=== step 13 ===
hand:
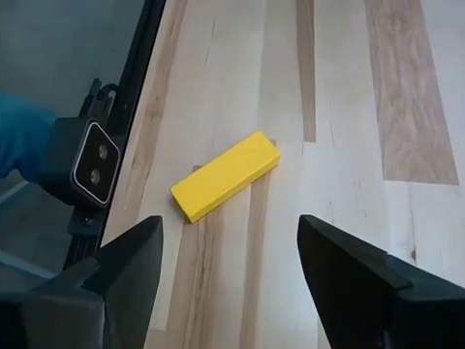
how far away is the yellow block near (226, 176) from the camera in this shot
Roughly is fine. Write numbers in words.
Twenty-one centimetres

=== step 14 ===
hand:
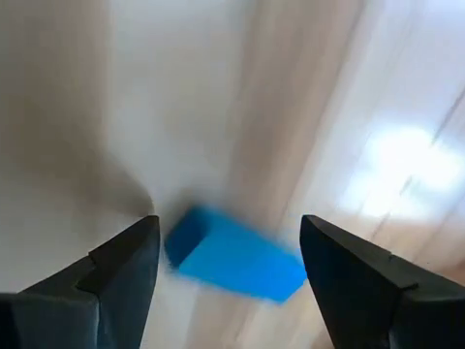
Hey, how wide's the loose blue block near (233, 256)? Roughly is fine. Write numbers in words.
Three centimetres

